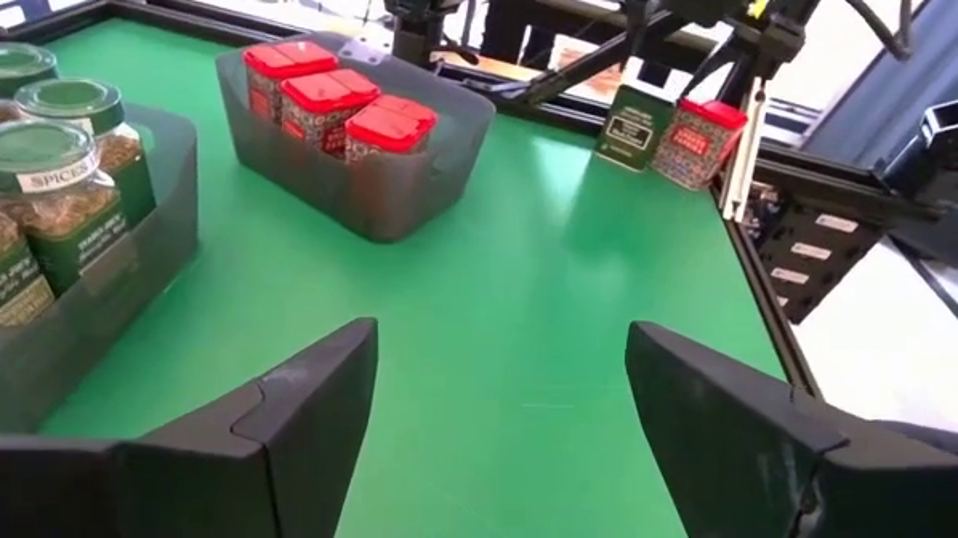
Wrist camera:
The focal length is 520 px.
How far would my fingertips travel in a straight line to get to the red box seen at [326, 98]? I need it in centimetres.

30.7

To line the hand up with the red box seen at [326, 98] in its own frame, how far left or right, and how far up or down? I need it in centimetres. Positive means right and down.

-9.9, -3.7

